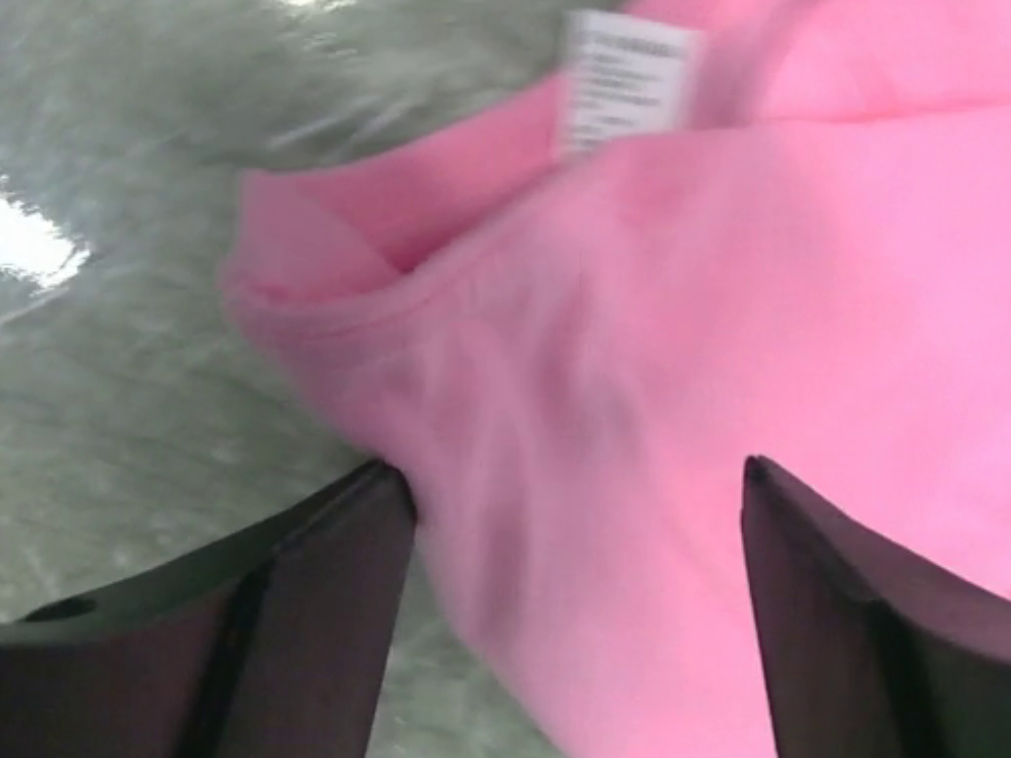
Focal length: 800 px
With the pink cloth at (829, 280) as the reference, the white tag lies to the left in the picture.
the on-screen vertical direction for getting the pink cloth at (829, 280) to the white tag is up
